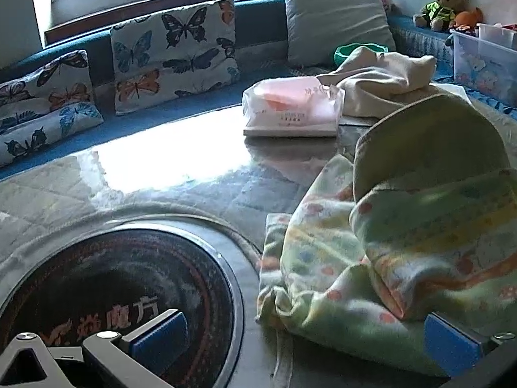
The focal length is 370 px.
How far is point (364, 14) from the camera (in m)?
1.800
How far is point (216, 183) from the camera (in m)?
0.392
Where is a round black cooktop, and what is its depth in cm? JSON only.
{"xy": [104, 313], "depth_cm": 26.1}
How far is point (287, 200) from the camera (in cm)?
36.6
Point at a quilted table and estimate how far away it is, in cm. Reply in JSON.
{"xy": [183, 192], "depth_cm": 38.1}
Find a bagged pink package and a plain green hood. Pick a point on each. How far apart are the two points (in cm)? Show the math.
Bagged pink package: pixel (292, 109), depth ~ 44.9 cm
Plain green hood: pixel (433, 143), depth ~ 26.0 cm
Difference in the image plane ~ 14.0 cm
Depth difference = 44.9 - 26.0 = 18.9 cm
Distance = sqrt(difference in the image plane**2 + depth difference**2) = sqrt(14.0**2 + 18.9**2) = 23.5 cm
